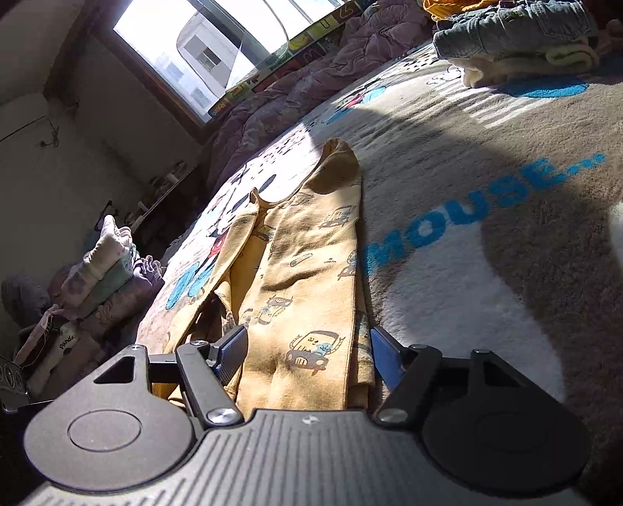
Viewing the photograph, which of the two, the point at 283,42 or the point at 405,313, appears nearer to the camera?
the point at 405,313

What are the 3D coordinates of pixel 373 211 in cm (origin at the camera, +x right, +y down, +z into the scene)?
(5.2, -4.1, 22.8)

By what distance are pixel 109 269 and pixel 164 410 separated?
2.109 ft

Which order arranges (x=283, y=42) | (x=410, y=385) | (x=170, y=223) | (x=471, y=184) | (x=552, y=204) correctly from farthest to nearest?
1. (x=170, y=223)
2. (x=283, y=42)
3. (x=471, y=184)
4. (x=552, y=204)
5. (x=410, y=385)

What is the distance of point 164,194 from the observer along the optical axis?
1.743m

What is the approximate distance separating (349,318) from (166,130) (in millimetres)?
2197

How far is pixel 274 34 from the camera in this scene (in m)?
1.325

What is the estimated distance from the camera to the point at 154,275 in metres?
0.625

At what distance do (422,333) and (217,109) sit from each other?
1.940 metres

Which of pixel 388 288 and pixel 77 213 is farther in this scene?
pixel 77 213

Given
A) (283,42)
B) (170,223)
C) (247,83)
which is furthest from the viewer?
(170,223)

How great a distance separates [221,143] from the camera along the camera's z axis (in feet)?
5.228

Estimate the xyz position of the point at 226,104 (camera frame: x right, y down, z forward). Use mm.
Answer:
(-526, -1013, 1609)

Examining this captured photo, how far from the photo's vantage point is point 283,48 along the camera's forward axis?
4.415 ft

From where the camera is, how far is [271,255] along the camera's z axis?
0.841 feet

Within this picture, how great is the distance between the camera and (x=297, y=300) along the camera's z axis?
198 millimetres

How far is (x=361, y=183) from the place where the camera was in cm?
27.8

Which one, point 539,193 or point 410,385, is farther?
point 539,193

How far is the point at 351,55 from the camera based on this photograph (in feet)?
3.805

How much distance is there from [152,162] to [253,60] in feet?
3.692

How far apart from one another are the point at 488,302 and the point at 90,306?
2.402 feet

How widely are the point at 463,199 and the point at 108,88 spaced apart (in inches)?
99.82

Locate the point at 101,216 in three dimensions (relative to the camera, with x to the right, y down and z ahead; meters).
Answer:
(-1.460, -0.328, 1.638)
